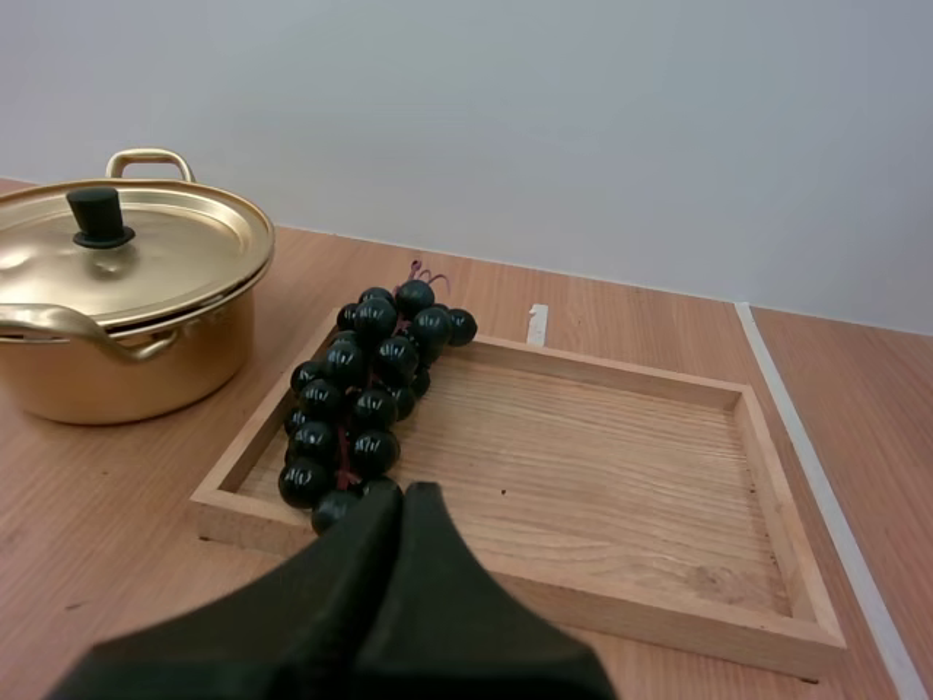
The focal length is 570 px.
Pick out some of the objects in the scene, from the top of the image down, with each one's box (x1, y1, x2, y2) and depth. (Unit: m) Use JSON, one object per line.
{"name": "gold cooking pot", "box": [0, 149, 274, 424], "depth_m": 0.266}
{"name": "black grape bunch", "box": [278, 260, 477, 534], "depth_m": 0.276}
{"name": "wooden tray", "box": [192, 324, 844, 678], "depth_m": 0.278}

